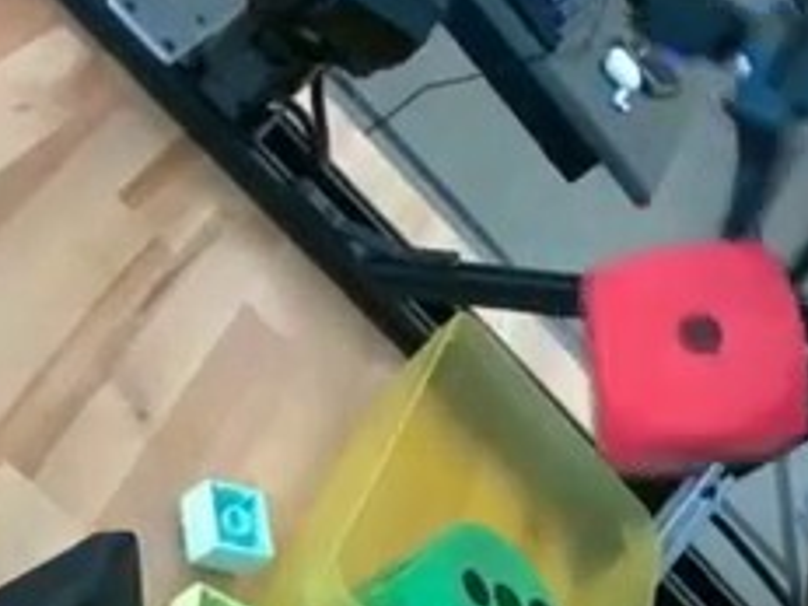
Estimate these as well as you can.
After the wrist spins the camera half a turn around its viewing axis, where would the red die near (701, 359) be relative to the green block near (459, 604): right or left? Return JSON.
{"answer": "left"}

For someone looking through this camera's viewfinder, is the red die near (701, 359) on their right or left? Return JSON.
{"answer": "right"}

